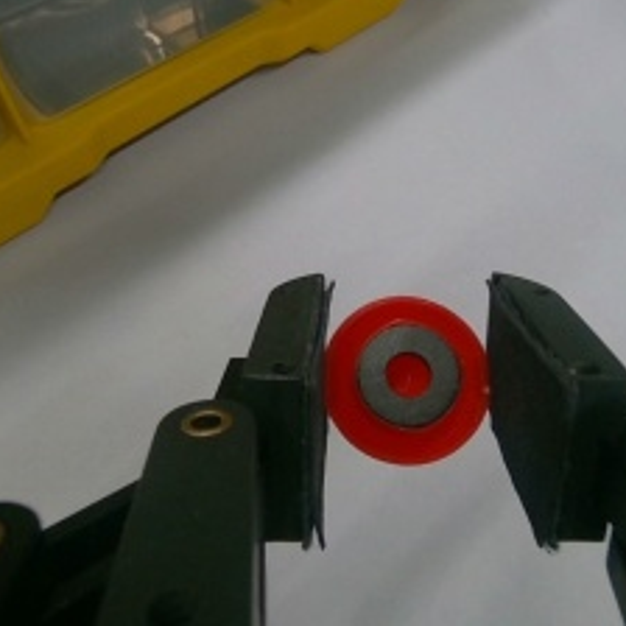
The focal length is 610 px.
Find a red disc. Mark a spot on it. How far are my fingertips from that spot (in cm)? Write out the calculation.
Where the fingertips would meet: pixel (396, 331), depth ≈ 11.4 cm
Red disc: pixel (406, 445), depth ≈ 8.9 cm
Forward = object depth − fingertip depth = 8.9 − 11.4 = -2.5 cm
Right of the fingertips ≈ 0.0 cm
Down from the fingertips ≈ 1.5 cm
Distance = √(forward² + right² + down²) = √((-2.5)² + 0.0² + 1.5²) = 2.9 cm
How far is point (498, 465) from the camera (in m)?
0.177
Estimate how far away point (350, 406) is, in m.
0.090
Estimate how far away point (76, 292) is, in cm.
20.2
